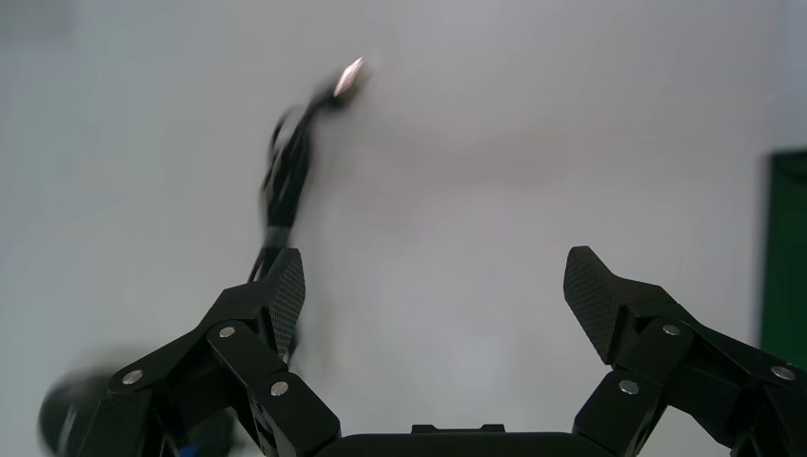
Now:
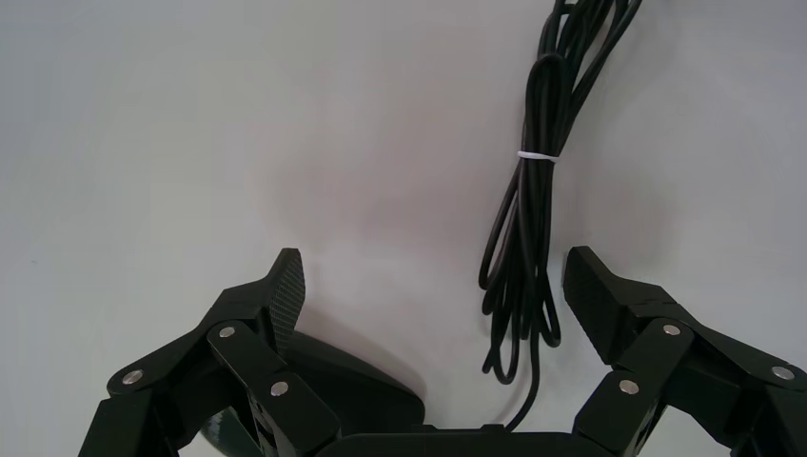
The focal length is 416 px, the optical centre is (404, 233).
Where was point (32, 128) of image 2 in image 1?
out of view
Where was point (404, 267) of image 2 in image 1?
hidden
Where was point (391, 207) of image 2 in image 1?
[199, 280]
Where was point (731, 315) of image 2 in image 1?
[412, 335]
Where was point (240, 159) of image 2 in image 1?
[90, 252]
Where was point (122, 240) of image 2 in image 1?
out of view
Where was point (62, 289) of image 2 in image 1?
out of view
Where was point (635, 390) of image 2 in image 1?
on the gripper
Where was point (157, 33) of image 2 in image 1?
[26, 167]
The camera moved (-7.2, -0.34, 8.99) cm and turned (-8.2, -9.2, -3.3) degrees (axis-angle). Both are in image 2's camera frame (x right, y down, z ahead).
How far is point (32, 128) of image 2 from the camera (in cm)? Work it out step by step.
Match in image 1: out of view, so can't triangulate
Depth by eye ≈ 18.9 cm
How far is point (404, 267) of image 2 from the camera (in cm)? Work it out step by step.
Match in image 1: hidden, so can't triangulate
Depth by eye ≈ 16.1 cm
